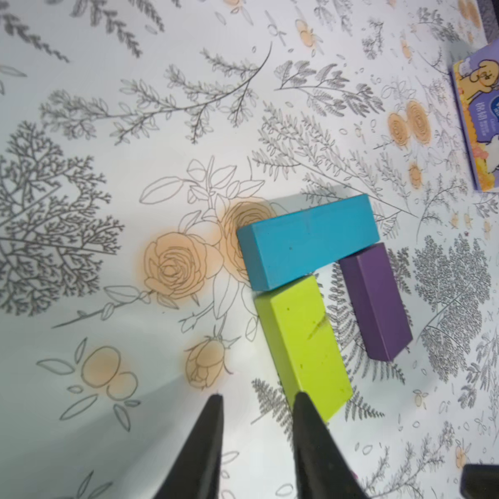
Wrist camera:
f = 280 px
Fingertips: closer than 6 cm to the long yellow block at x=298, y=331? True or false?
True.
Does the purple block at x=367, y=271 lie on the left-hand or right-hand side of the gripper?
right
Quick check: fingertips to the purple block at x=367, y=271, along the approach axis, how far? [cm]
7.6
How far vertically does the purple block at x=367, y=271 sit from the gripper's forward line, in the gripper's own frame? [cm] Count down as positive.
-0.4
